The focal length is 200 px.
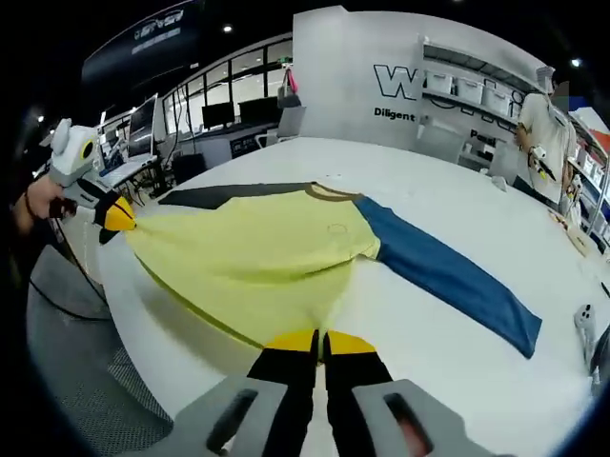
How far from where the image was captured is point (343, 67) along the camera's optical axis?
1.875 m

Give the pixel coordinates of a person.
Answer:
(543, 119)

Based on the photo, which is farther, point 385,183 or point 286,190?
point 385,183

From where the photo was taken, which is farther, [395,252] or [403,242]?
[403,242]

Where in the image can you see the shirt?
(257,252)

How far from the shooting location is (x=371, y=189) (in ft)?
1.538

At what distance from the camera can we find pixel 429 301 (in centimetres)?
21.6

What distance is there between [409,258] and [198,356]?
0.287 metres

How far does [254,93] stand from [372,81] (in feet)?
8.035

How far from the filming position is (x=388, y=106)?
2018 mm

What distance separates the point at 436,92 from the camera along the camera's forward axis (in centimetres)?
126.7

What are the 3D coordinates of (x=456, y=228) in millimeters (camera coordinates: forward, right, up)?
(338, 280, 21)

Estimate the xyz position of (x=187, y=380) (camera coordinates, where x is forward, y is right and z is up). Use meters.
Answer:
(0.135, -0.133, -0.145)

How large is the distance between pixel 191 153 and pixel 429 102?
123.76 inches

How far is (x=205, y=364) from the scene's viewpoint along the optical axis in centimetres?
15.4

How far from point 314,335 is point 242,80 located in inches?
183.23

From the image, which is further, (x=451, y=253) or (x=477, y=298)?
(x=451, y=253)

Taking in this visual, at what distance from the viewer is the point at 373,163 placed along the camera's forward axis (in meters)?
0.655

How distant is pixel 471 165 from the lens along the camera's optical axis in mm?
1459
